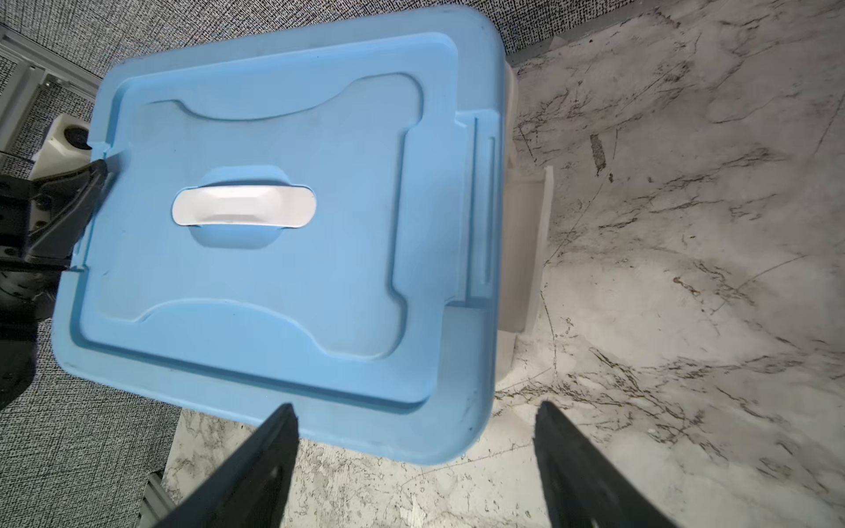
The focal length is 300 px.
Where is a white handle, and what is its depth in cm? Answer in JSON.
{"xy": [280, 206], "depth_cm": 17.3}
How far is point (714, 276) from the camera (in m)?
0.231
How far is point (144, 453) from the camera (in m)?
0.668
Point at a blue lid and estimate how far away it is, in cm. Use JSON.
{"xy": [339, 316], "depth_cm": 15.3}
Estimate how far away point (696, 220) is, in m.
0.246
